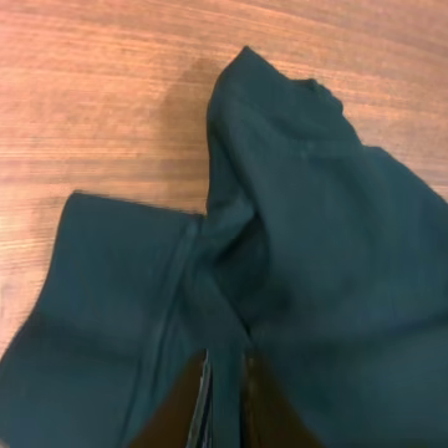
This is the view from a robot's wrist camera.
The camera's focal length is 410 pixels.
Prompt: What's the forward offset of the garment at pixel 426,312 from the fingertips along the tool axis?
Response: 159 mm in the pointing direction.

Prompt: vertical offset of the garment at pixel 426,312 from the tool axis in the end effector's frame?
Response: Move the gripper 110 mm down.

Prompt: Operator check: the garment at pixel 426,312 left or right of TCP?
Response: Easy: right.

